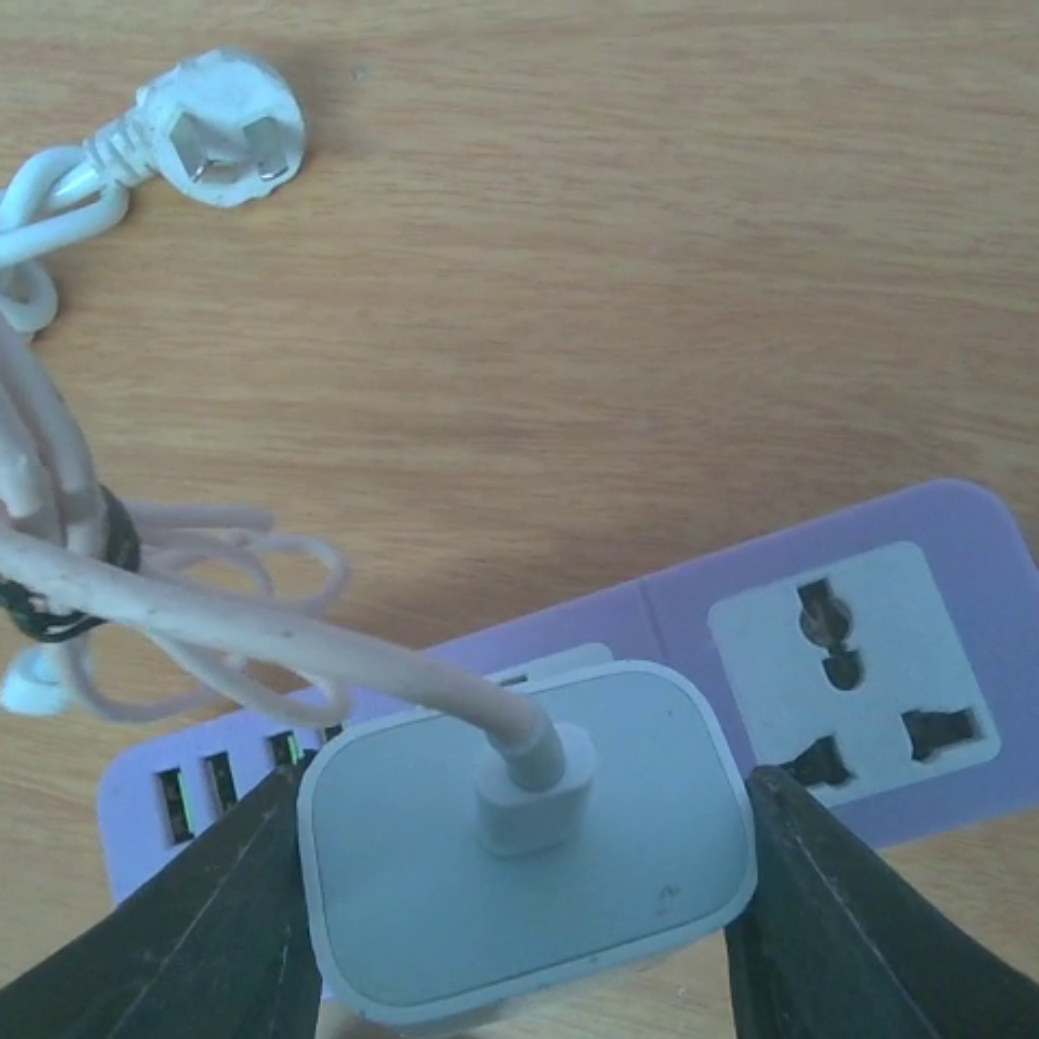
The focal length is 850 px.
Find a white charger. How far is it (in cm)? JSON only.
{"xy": [440, 921], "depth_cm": 7.9}
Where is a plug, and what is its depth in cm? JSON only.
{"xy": [215, 124], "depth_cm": 17.9}
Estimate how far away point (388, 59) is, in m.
0.198
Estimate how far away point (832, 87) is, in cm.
17.4
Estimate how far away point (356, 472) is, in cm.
18.1
